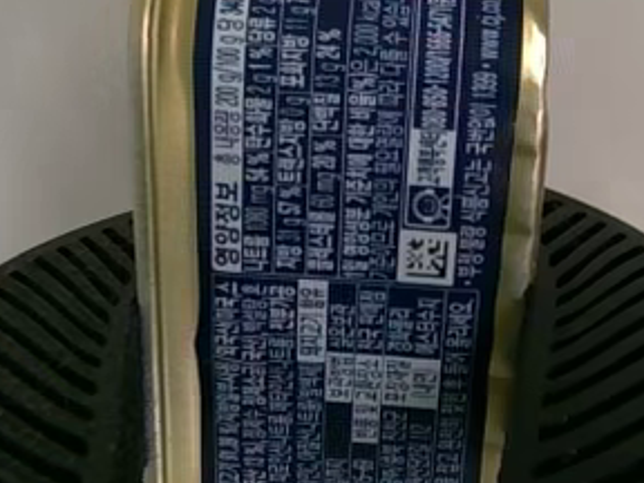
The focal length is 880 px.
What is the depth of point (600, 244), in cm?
11.6
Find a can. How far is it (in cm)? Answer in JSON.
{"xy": [363, 262], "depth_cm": 10.5}
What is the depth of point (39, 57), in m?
0.214
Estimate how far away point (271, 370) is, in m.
0.108
